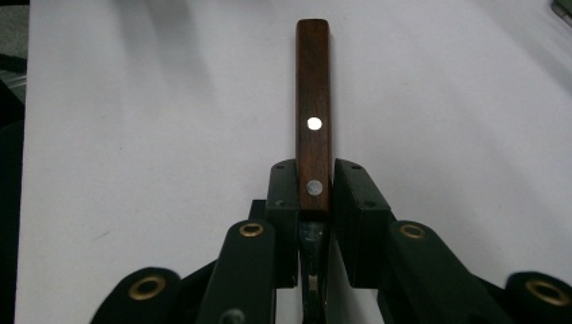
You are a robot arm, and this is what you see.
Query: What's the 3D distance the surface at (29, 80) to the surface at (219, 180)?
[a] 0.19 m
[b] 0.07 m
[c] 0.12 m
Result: [c] 0.12 m
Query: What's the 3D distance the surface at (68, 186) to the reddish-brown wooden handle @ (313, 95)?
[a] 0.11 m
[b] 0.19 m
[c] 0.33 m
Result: [a] 0.11 m
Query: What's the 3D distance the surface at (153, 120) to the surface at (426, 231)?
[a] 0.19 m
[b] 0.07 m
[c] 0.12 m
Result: [c] 0.12 m
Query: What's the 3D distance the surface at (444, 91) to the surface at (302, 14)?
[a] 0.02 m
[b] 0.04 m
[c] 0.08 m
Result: [c] 0.08 m
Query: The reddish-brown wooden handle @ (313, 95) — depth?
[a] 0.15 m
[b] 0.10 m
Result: [b] 0.10 m
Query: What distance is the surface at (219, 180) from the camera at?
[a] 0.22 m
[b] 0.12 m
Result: [b] 0.12 m
